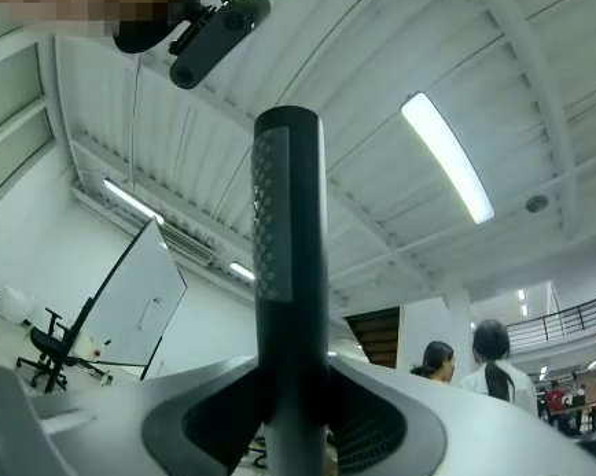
Q: Tell me the distance from the viewpoint to the spot at pixel (479, 196). (in feet)
A: 4.1 feet.
Q: The spot at pixel (418, 162) is how far from the camera? (in feet)
A: 5.1 feet.
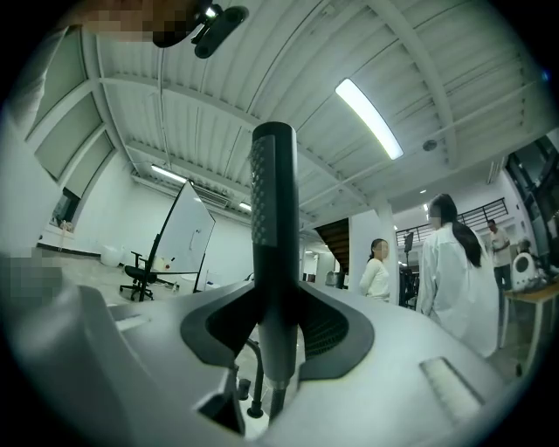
Q: Tell me the distance from the viewpoint to the spot at pixel (343, 181). (in feet)
A: 6.7 feet.
Q: The spot at pixel (203, 240) is how far from the camera? (in feet)
A: 5.9 feet.
